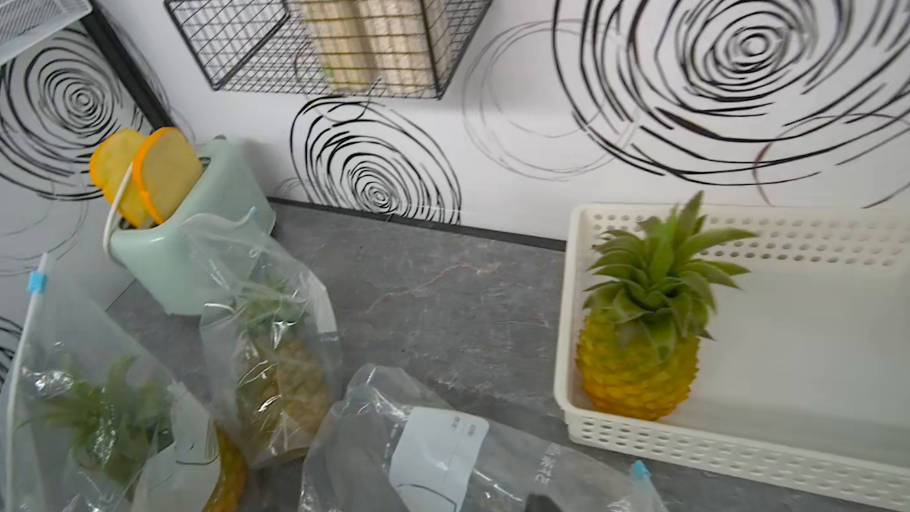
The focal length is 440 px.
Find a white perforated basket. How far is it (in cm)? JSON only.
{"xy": [870, 381], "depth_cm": 40.5}
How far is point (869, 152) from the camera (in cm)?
40.7
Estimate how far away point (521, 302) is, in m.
0.562
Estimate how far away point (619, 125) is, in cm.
49.3
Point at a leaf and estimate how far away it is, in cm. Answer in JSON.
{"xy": [695, 245], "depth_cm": 31.0}
